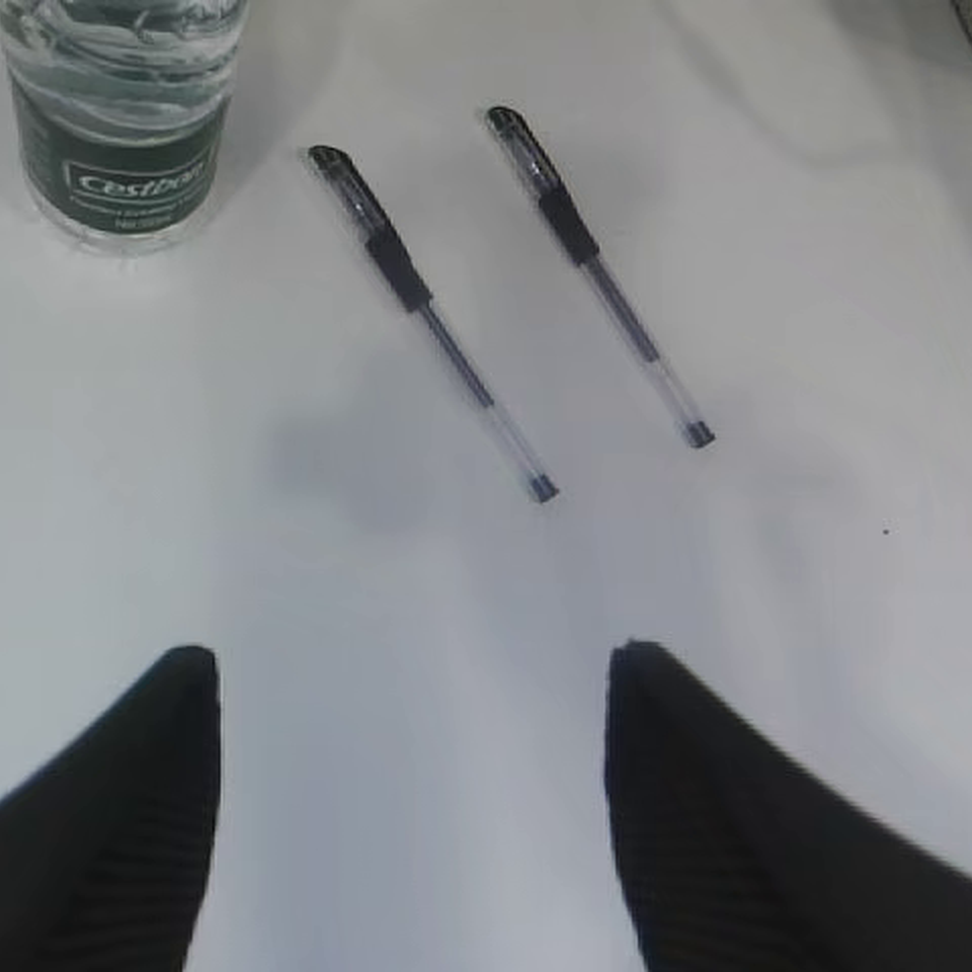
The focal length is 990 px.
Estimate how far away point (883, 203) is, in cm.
42.4
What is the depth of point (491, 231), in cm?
37.2
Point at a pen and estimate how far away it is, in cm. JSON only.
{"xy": [331, 163], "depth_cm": 35.7}
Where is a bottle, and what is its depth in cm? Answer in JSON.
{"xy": [120, 82], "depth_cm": 24.1}
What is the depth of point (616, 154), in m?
0.394
